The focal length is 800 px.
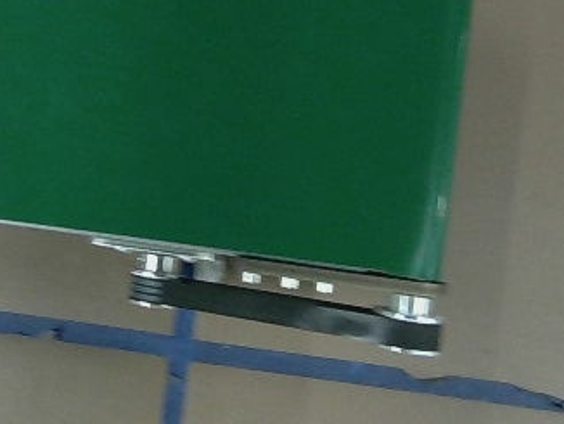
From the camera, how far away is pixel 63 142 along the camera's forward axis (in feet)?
0.960

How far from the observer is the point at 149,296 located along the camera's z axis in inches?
13.15

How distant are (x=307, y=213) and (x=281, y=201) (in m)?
0.011

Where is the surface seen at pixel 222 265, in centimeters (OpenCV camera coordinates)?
(-2.5, 2.2, 33.0)

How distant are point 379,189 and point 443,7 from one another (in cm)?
7.3

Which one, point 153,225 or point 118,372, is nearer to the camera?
point 153,225

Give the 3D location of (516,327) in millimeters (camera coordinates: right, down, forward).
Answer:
(109, 54, 384)

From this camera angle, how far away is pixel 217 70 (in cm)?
29.9

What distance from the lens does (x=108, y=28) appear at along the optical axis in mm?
295

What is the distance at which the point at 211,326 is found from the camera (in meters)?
0.373

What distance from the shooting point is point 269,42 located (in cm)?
30.1

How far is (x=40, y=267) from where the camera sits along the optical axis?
367 millimetres

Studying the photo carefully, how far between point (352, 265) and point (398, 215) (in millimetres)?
26

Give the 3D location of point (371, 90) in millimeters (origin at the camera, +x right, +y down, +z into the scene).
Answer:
(34, -46, 303)

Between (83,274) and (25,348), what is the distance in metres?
0.043

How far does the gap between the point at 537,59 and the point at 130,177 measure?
206 mm

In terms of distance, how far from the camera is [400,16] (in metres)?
0.303

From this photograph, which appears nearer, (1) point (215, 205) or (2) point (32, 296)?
(1) point (215, 205)

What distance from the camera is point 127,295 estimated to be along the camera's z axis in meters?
0.370

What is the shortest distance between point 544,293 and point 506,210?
0.043 meters
